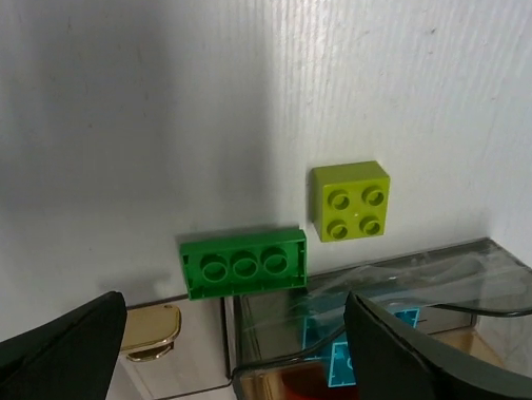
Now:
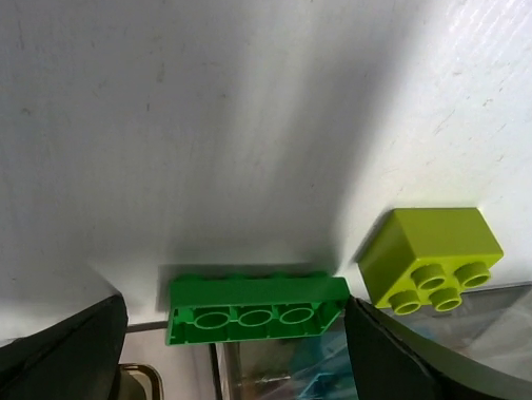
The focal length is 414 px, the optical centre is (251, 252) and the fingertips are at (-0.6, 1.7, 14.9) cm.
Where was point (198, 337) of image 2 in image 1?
[210, 290]
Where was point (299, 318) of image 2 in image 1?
[280, 268]
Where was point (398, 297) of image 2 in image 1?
[331, 225]
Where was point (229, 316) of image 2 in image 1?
[225, 266]
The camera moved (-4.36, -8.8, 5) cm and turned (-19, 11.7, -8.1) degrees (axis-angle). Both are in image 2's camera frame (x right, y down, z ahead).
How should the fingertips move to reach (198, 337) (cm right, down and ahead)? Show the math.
In image 1: (210, 290)
Lens distortion: small
With the camera's turn undone = (210, 290) rotated by (19, -11.7, 8.1) degrees = (123, 136)
Disparity in y = 136 - 337 = -201 px
Pixels from centre = 136 - 252 = -116 px
Depth = (focal length * move down - pixels from centre * move ahead) / disparity = (414 * (-8.8) - (-116) * 5) / (-201) = (-3643.2 - (-580)) / (-201) = -3063.2 / (-201) = 15.2 cm
Right of the camera = (x - centre x) * depth / focal length = (198 - 251) * 15.2 / 414 = -1.9 cm
Down from the camera = (y - centre y) * depth / focal length = (337 - 252) * 15.2 / 414 = 3.1 cm
From the fingertips = (right, down, depth) - fingertips = (-1.9, 3.1, 15.2) - (-0.6, 1.7, 14.9) = (-1.3, 1.4, 0.3) cm
Between the fingers? maybe
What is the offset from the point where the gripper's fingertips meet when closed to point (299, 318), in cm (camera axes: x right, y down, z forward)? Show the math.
In image 1: (280, 268)
Lens distortion: small
With the camera's turn undone = (280, 268) rotated by (19, -11.7, 8.1) degrees = (201, 125)
Disparity in y = 125 - 318 = -193 px
Pixels from centre = 125 - 252 = -127 px
Depth = (focal length * move down - pixels from centre * move ahead) / disparity = (414 * (-8.8) - (-127) * 5) / (-193) = (-3643.2 - (-635)) / (-193) = -3008.2 / (-193) = 15.6 cm
Right of the camera = (x - centre x) * depth / focal length = (299 - 251) * 15.6 / 414 = 1.8 cm
Down from the camera = (y - centre y) * depth / focal length = (318 - 252) * 15.6 / 414 = 2.5 cm
From the fingertips = (right, down, depth) - fingertips = (1.8, 2.5, 15.6) - (-0.6, 1.7, 14.9) = (2.4, 0.8, 0.7) cm
Between the fingers? maybe
